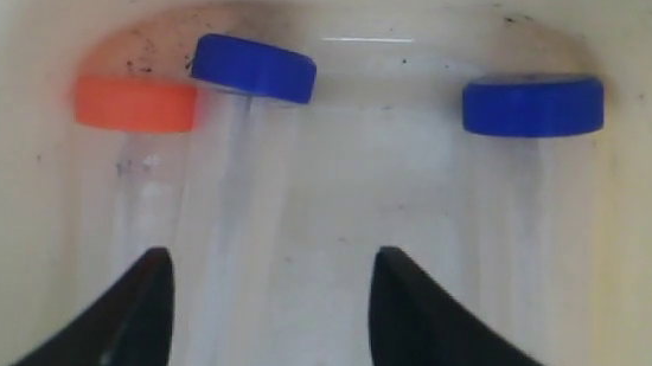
Which of the orange tube located at <136, 103> or the blue tube located at <255, 70> could be slid left, as the camera sees it, without getting any closer to the other?
The orange tube.
If someone said the blue tube located at <255, 70> is to the right of the orange tube located at <136, 103> in this photo, would they be wrong?
No.
